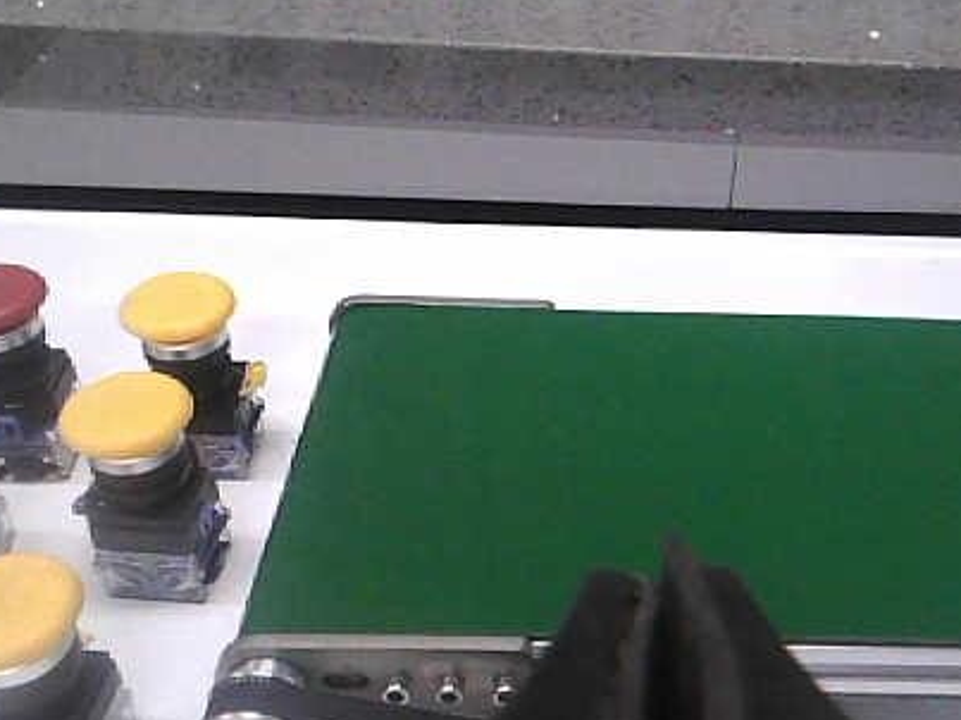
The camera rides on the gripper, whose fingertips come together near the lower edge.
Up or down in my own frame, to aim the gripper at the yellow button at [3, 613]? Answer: down
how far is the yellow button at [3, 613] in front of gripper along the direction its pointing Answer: approximately 6.8 in
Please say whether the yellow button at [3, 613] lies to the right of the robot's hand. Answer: no
